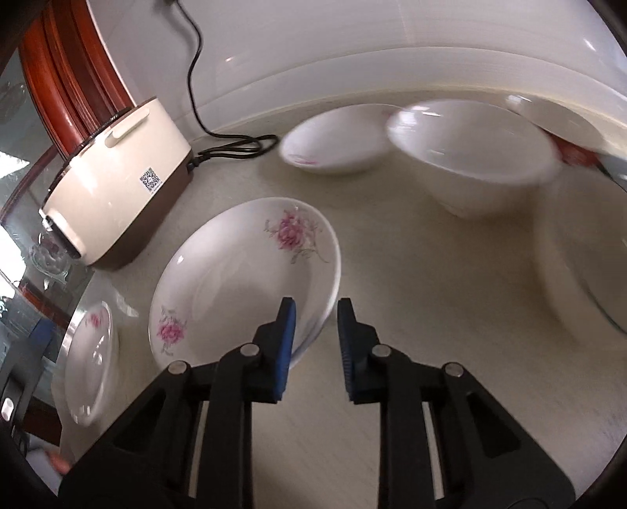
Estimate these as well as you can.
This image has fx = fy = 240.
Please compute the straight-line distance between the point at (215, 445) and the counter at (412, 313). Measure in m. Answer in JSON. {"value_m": 0.113}
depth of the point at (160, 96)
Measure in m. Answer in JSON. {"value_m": 0.325}
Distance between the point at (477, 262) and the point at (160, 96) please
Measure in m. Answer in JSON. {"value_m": 0.543}
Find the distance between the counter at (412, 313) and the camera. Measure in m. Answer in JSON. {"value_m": 0.122}
